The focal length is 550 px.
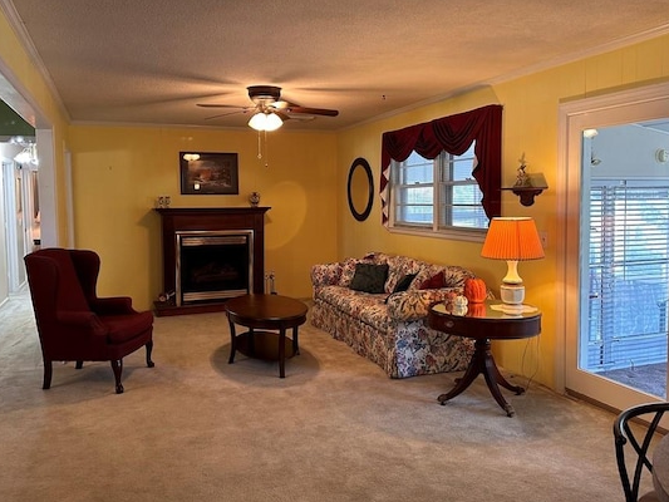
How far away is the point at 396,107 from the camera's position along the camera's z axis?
5.79 meters

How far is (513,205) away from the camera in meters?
4.40

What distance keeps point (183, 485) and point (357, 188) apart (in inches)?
195

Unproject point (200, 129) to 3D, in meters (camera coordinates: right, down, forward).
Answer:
(-1.73, -1.56, 7.05)

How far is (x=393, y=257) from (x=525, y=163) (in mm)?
1976

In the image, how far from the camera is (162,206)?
271 inches

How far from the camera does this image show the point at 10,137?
5297 mm

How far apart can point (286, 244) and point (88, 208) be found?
2.56 m

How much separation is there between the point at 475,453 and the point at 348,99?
3467 millimetres

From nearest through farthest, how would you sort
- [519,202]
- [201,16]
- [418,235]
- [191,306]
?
[201,16] < [519,202] < [418,235] < [191,306]

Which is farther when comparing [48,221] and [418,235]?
[418,235]

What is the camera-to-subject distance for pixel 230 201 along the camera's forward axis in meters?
7.26

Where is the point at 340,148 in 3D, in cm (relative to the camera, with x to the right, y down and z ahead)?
(9, -141, 759)

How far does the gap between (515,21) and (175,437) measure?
3.07 metres

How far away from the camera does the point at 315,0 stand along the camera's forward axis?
267 cm

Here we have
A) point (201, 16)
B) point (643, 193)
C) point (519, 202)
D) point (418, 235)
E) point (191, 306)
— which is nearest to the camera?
point (201, 16)

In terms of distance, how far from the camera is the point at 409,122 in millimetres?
5792

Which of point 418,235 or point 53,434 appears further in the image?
point 418,235

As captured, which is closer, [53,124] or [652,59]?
[652,59]

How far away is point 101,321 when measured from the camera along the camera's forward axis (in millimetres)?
4330

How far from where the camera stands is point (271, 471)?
2.88 m

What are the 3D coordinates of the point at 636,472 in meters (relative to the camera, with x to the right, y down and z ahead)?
(0.83, 0.61, 1.56)

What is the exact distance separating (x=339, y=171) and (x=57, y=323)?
453 cm
